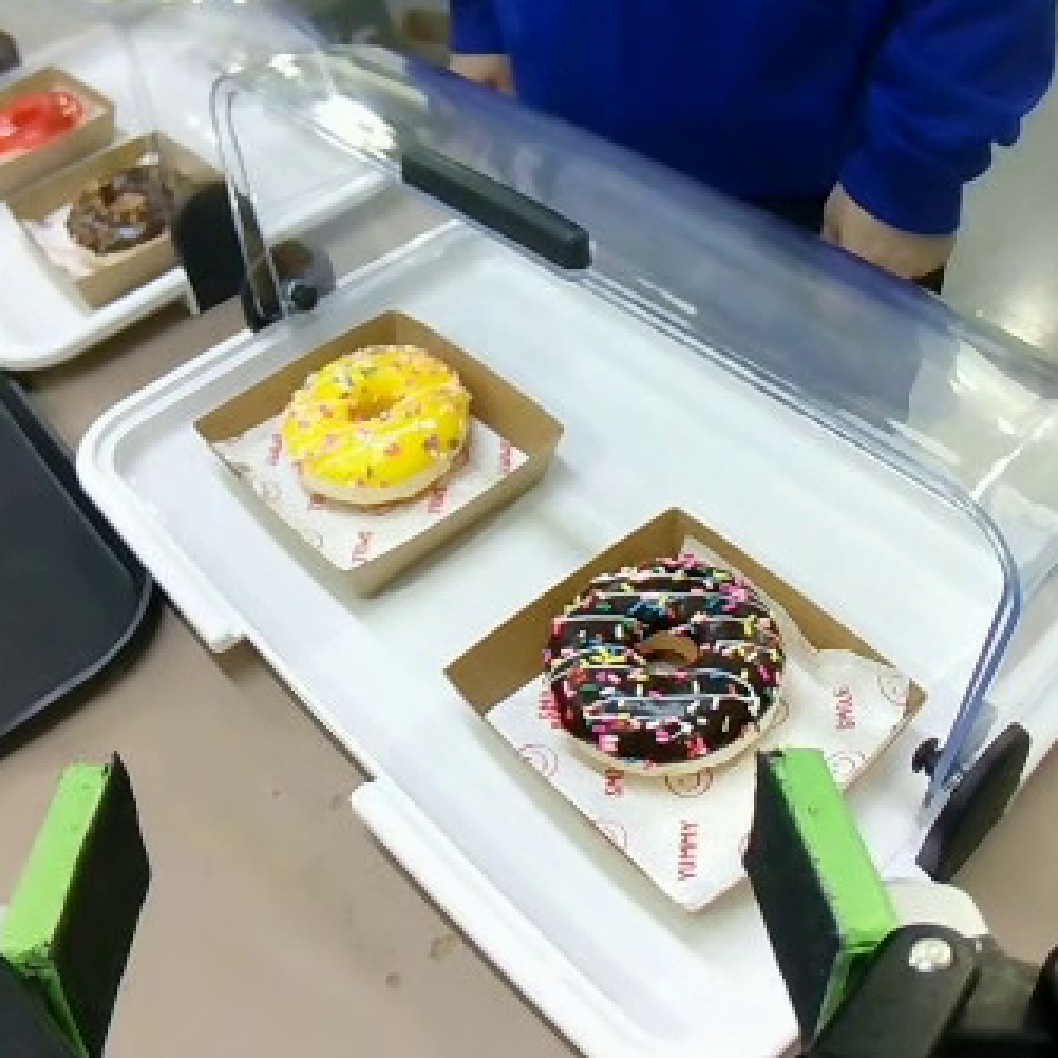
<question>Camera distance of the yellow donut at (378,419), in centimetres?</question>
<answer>54.7 cm</answer>
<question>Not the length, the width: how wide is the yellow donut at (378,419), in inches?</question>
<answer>3.5 in</answer>
